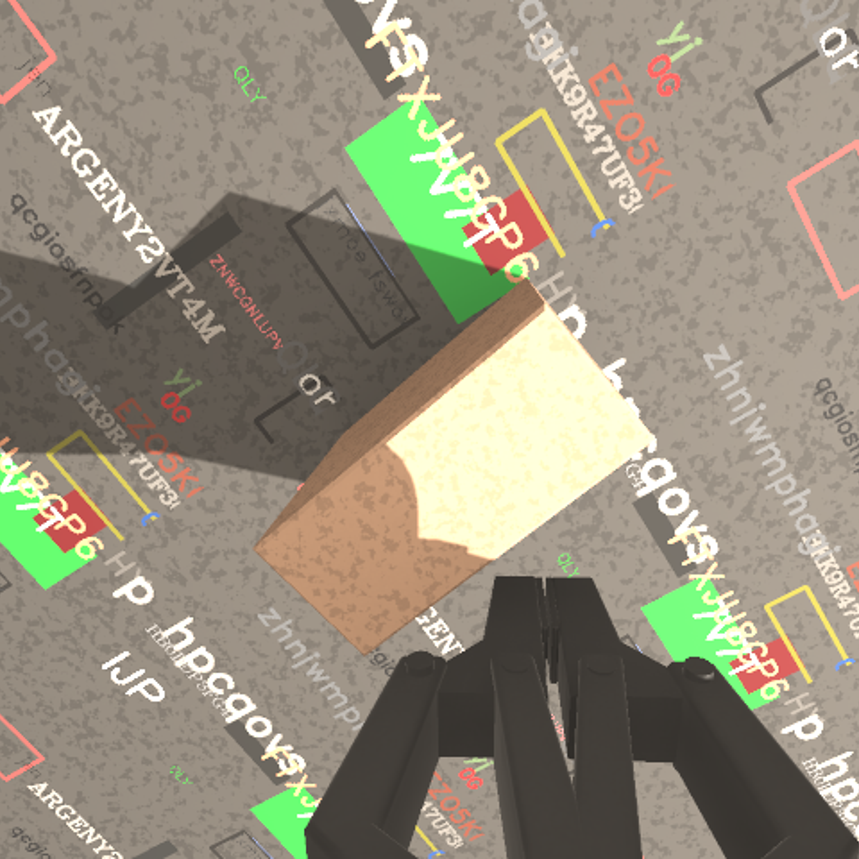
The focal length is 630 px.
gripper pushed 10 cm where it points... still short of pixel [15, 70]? no
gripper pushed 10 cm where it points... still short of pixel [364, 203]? no
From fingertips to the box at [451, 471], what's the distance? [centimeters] Something like 4.1 cm.
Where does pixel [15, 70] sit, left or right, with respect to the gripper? Easy: left.
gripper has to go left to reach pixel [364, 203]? yes
